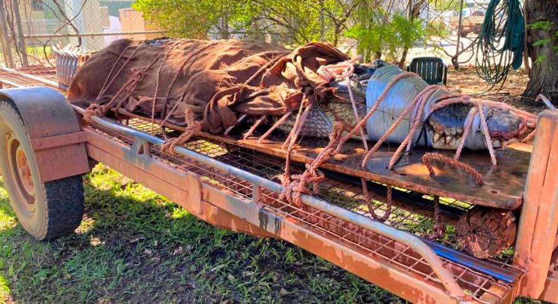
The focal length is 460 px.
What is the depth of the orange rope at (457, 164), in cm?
179.6
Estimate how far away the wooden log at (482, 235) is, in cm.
172.1
